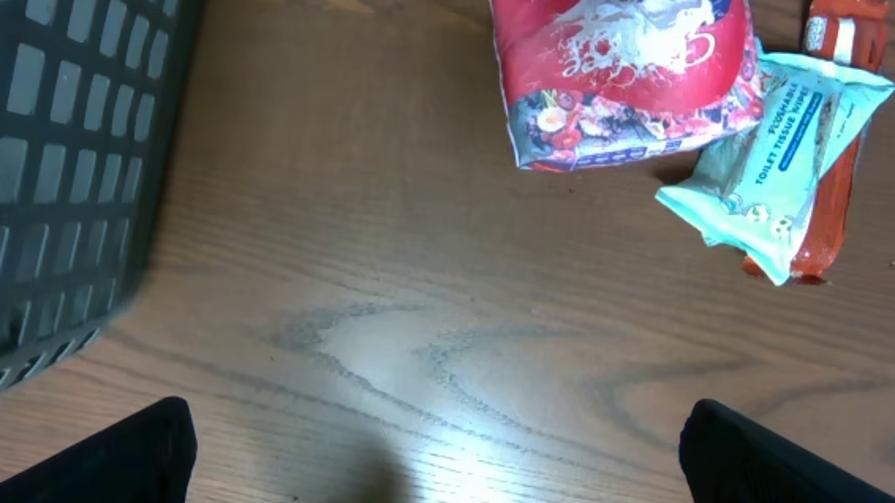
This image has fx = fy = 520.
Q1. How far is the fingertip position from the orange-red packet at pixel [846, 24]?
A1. ~35.5 cm

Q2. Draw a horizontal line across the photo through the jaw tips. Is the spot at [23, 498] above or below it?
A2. below

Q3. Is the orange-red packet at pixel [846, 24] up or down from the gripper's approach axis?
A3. up

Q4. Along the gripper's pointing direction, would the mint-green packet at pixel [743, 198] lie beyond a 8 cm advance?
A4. yes

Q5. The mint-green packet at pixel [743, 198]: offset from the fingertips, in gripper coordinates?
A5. 17.0 cm to the right, then 2.7 cm down, then 19.2 cm forward

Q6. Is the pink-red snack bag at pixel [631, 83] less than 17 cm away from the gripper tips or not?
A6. no

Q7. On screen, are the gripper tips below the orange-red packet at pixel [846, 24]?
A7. yes

